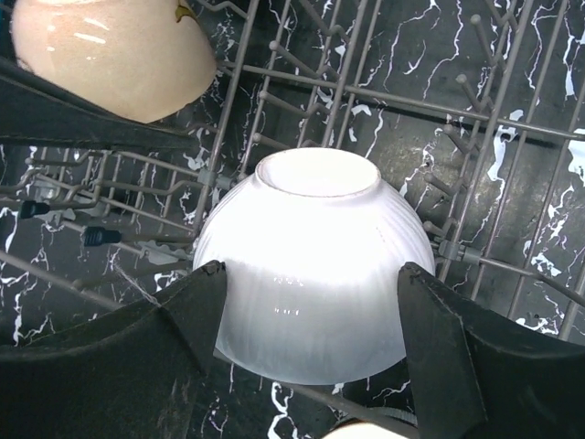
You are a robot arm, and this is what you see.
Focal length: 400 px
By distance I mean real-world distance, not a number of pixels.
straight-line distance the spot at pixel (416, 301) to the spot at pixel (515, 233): 198 mm
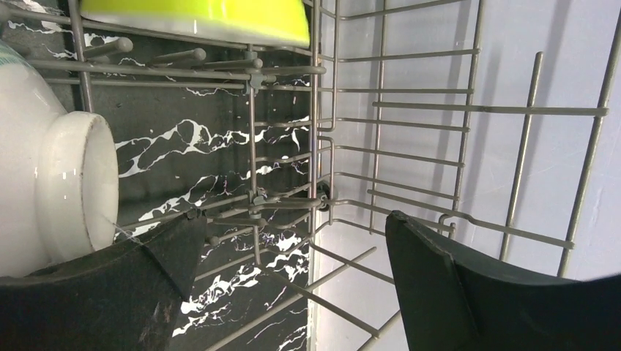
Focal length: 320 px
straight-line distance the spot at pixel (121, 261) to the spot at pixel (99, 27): 166 mm
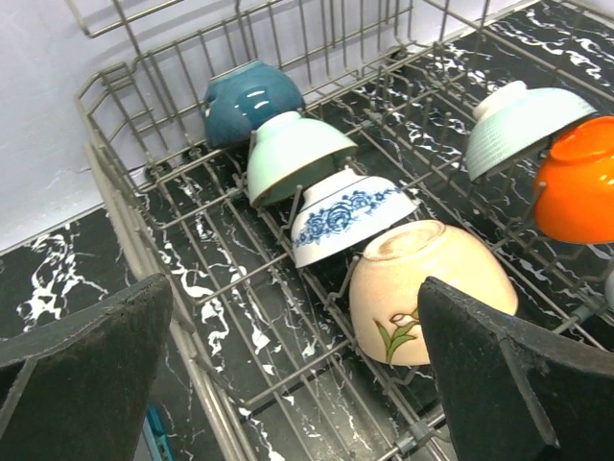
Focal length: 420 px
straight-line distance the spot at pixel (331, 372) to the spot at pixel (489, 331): 295 mm
